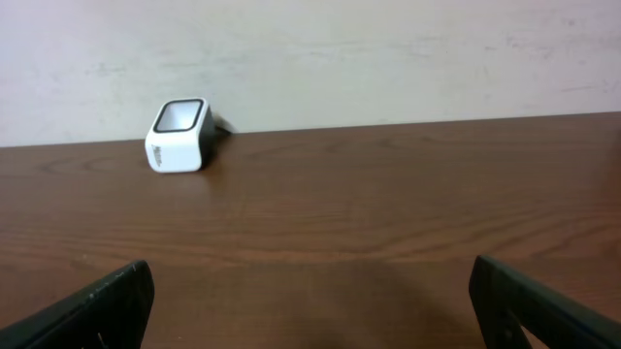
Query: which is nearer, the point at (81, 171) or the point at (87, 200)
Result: the point at (87, 200)
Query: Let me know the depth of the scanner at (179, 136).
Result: roughly 480 millimeters
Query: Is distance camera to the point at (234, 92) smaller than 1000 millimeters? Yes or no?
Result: yes
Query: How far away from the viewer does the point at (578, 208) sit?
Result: roughly 348 millimeters
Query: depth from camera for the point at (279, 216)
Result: roughly 386 millimeters
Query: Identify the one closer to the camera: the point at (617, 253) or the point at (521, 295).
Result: the point at (521, 295)
